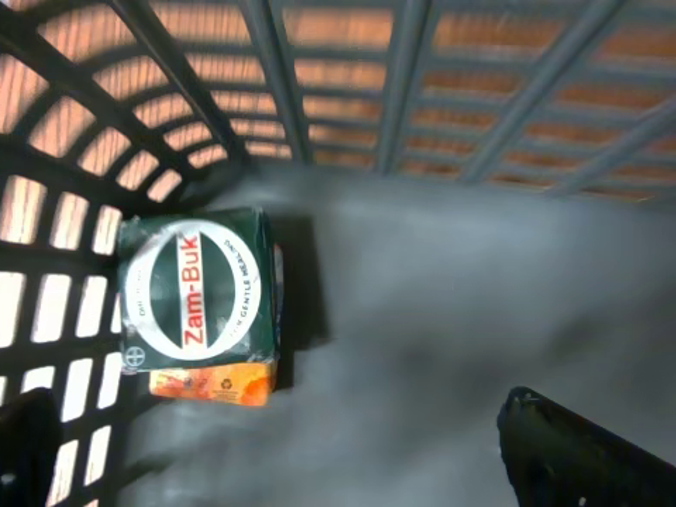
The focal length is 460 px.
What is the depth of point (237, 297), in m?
0.183
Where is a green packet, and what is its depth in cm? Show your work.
Position in the image: (197, 258)
Endpoints: (121, 296), (273, 283)
Apparent size = √((273 − 121)² + (296 − 283)²) = 153 px
Actual size ≈ 6.4 cm
Depth = focal length × actual size ÷ apparent size = 460 × 6.4 ÷ 153 = 19.2 cm
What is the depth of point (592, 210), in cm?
20.3
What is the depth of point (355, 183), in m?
0.223
